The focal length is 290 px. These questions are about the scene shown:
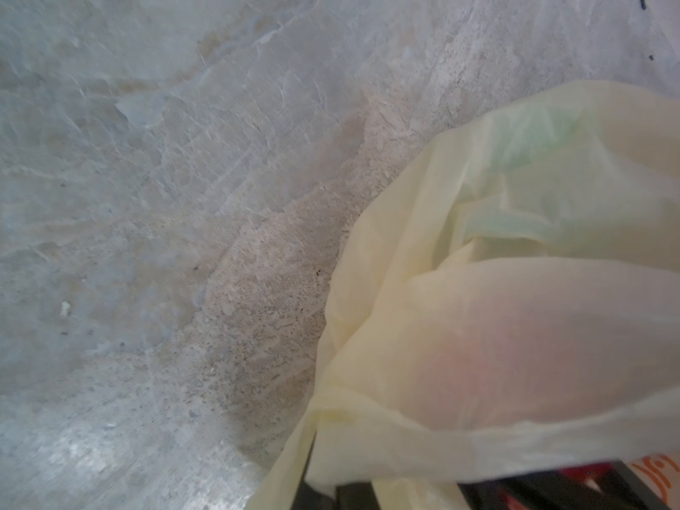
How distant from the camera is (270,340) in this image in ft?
0.42

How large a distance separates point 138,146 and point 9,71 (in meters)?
0.04

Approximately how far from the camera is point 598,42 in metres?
0.25

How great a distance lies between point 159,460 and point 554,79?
12.83 inches

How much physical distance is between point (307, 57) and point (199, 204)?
3.52 inches

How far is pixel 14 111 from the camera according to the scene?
0.10 meters

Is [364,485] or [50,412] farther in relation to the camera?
[50,412]

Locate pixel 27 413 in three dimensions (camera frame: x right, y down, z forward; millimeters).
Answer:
(-109, 51, 95)

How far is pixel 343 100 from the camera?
15.4cm

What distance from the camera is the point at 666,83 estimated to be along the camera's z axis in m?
0.29

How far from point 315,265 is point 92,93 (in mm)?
110

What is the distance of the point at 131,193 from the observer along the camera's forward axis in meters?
0.11

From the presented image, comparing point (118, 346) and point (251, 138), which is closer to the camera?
point (118, 346)

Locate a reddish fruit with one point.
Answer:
(588,472)

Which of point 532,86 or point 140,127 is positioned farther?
point 532,86

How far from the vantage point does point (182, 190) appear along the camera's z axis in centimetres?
12.1

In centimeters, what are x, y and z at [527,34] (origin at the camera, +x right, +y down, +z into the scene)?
(13.5, -14.9, 21.6)

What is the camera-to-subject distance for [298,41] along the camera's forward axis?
14.7cm
